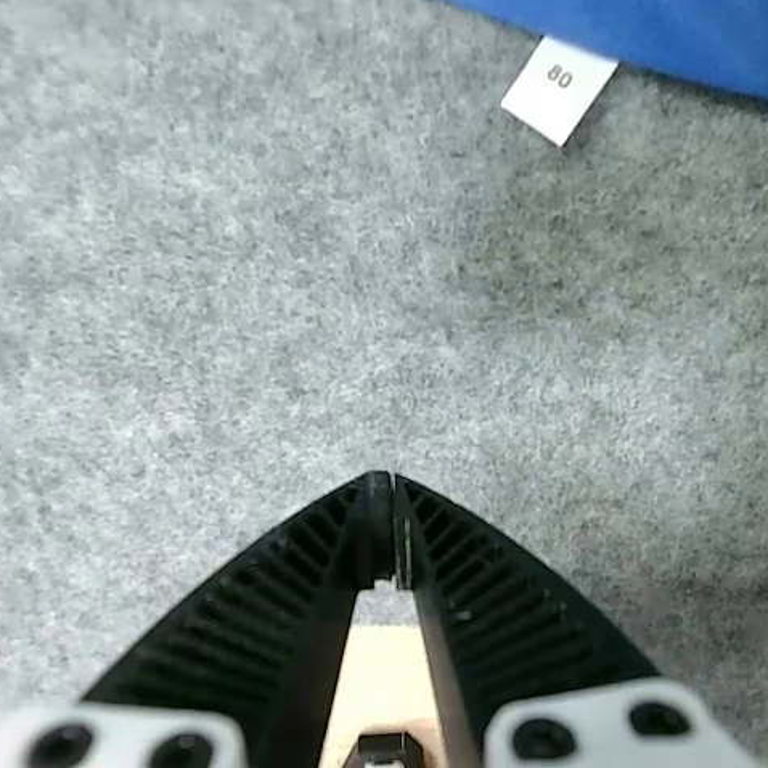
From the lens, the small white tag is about fourteen centimetres away.
